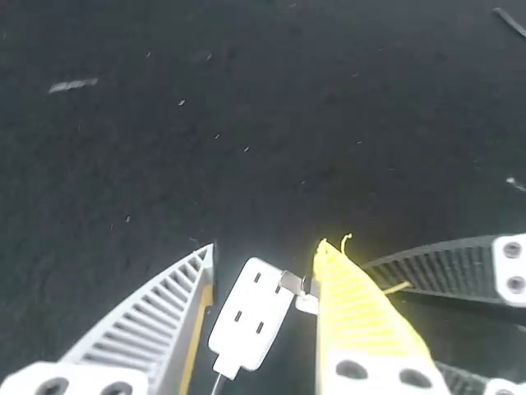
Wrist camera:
Input: I need the length of the white outlet socket block at (256, 306). Measure in mm. No need to be exact.
Output: 56 millimeters
Input: Hey, how wide's the white outlet socket block at (256, 306)? Measure in mm. No need to be exact.
Output: 29 millimeters
Input: Can you tell how far the white outlet socket block at (256, 306) is from the camera? Measure in mm. No need to be exact.
Output: 185 millimeters
